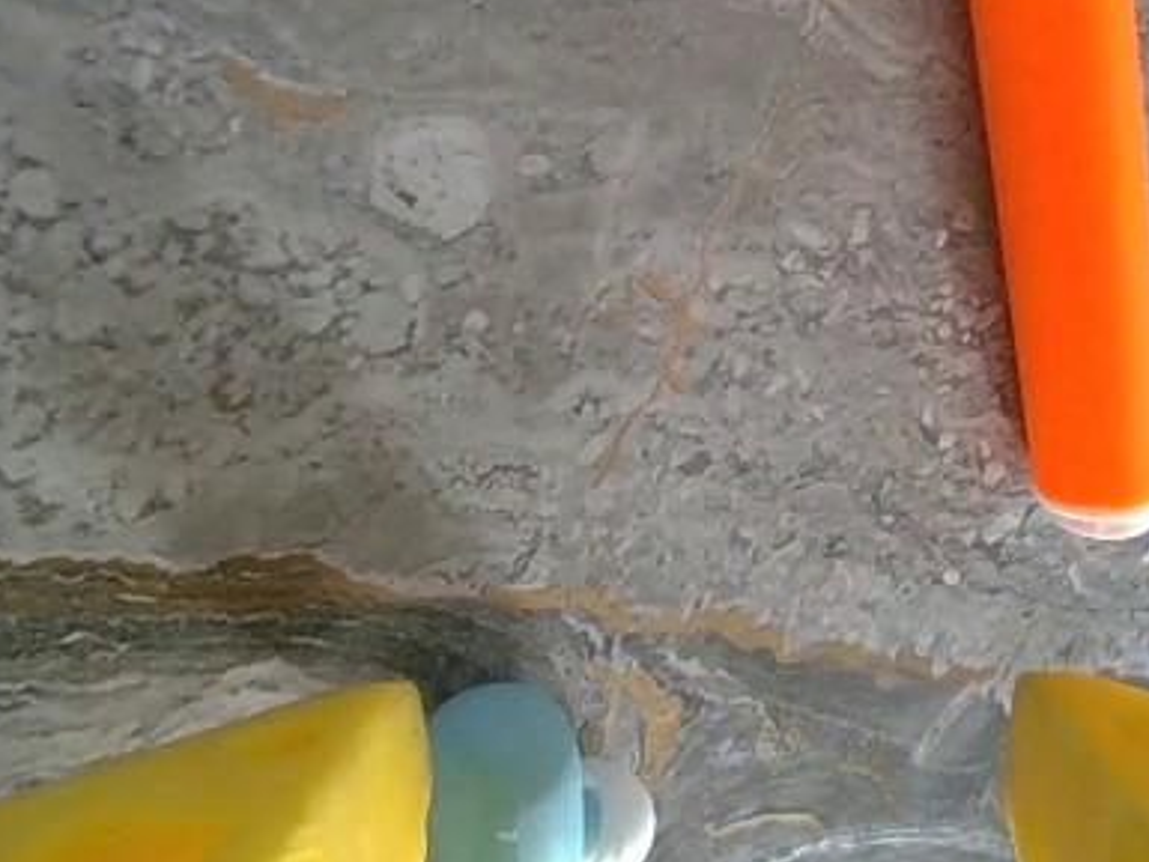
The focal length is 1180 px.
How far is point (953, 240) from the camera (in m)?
0.127
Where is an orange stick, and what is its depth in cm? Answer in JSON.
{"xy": [1046, 31], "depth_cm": 11.2}
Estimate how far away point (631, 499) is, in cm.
11.5
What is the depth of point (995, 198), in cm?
12.8
